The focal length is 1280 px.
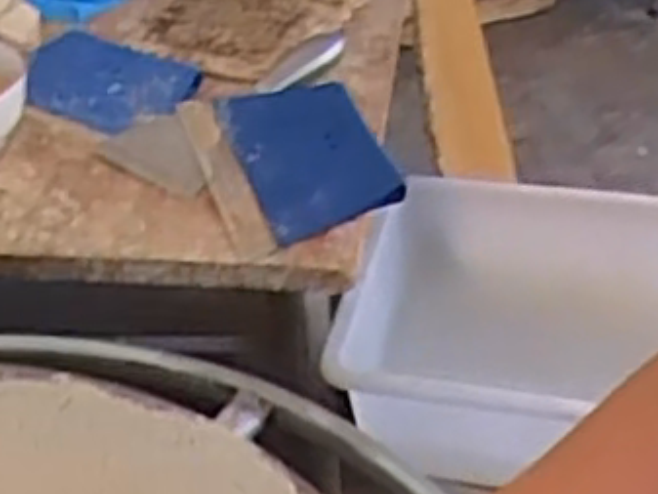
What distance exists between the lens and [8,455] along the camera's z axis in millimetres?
656

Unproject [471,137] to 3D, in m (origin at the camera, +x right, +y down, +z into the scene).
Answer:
(0.217, -0.168, 1.953)

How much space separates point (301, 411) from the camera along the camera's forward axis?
0.72 meters

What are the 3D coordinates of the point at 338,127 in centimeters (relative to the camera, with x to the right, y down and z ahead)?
(0.7, -8.6, 92.0)

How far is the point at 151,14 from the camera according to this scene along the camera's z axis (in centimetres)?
112.6

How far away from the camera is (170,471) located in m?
0.64

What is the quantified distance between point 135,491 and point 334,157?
33.6cm

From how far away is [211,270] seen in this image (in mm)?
816

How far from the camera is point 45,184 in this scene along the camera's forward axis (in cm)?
91.1

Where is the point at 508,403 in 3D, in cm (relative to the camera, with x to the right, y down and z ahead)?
(12.3, 10.7, 89.2)

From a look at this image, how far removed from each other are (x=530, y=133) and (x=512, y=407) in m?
1.13

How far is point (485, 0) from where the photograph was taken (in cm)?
220.5

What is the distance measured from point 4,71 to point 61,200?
140 millimetres

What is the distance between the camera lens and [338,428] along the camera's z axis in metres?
0.71

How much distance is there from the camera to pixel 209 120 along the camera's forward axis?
0.95 metres
